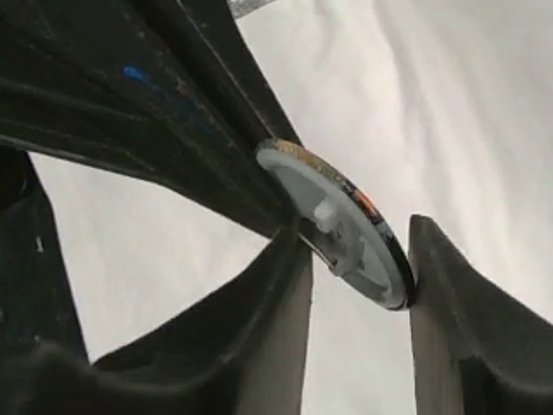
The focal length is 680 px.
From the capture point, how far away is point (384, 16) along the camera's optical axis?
43.6cm

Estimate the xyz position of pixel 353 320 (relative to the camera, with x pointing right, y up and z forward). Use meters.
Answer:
(0.047, -0.067, 0.409)

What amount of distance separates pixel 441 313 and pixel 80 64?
0.227 feet

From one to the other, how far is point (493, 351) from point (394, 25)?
1.266ft

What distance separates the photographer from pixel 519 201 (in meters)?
0.385

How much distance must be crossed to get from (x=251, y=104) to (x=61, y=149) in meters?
0.045

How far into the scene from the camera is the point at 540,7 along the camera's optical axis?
1.317 feet

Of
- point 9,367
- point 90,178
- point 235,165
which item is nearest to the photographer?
point 9,367

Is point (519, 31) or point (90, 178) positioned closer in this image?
point (519, 31)

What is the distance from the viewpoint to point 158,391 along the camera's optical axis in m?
0.045

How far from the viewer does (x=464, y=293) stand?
97mm

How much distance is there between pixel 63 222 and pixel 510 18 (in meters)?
0.333

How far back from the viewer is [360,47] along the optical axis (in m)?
0.438

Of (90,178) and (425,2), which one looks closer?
(425,2)

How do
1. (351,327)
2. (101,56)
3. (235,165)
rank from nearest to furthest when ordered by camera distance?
1. (101,56)
2. (235,165)
3. (351,327)

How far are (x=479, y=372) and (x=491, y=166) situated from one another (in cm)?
34.7

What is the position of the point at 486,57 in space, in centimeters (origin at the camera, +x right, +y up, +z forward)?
(13.1, 9.3, 40.7)

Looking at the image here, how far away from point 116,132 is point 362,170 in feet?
0.947

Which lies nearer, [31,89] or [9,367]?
[9,367]

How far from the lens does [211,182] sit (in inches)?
5.58

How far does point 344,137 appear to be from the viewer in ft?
1.412

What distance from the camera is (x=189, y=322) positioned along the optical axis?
0.092 m

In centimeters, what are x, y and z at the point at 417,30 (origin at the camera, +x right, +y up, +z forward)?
(9.1, 11.5, 42.6)
